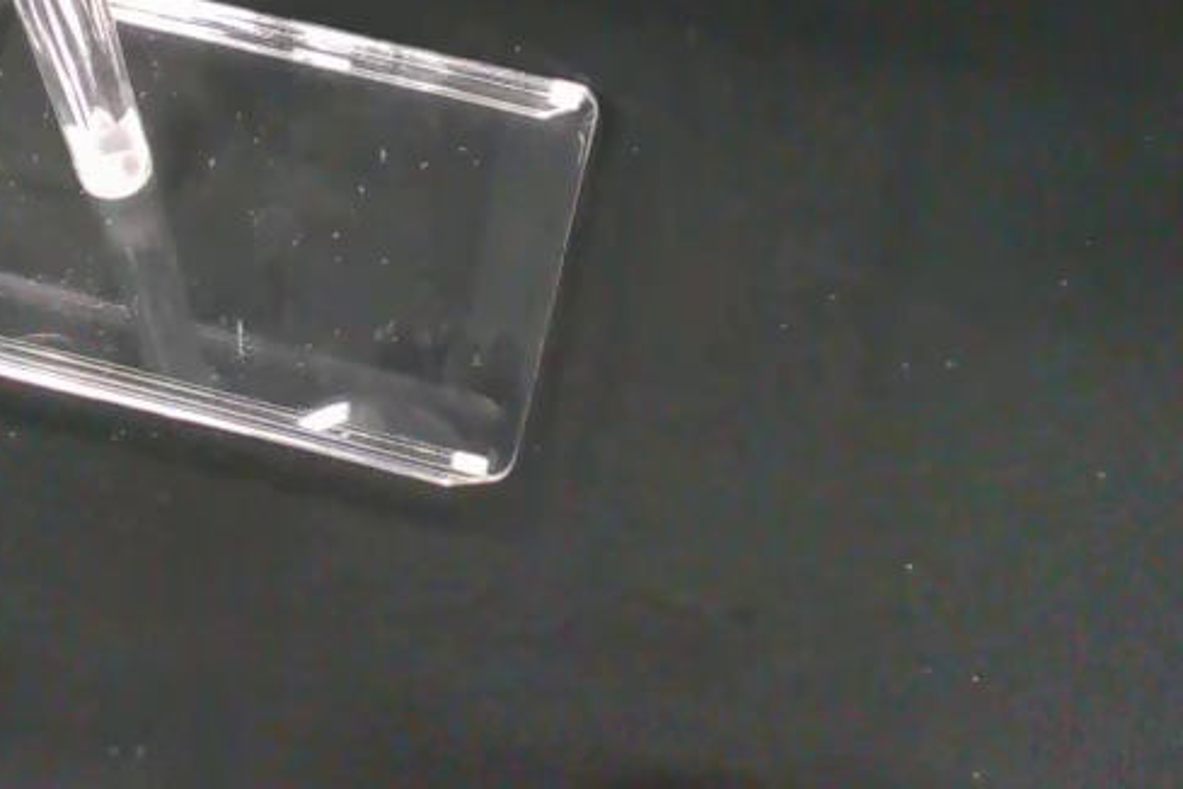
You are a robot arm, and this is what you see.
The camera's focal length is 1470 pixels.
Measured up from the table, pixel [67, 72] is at 5 centimeters.
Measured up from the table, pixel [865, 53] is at 0 centimeters.
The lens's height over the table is 29 centimeters.
